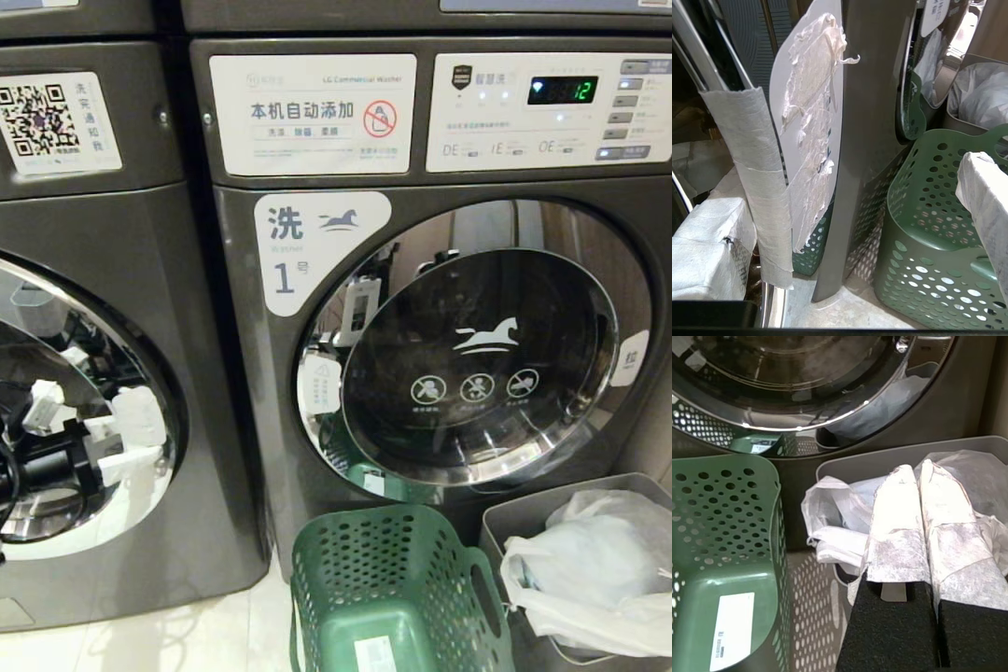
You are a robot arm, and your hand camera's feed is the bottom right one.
depth reading for the small white label seen at (x=731, y=630): 81.4 centimeters
lens-to-spot at pixel (x=844, y=395) distance: 63.3 centimeters
distance the spot at pixel (x=806, y=505) to the small white label seen at (x=731, y=630): 36.9 centimeters
the spot at pixel (x=726, y=630) depth beyond the spot at pixel (x=806, y=505): 22.5 centimeters
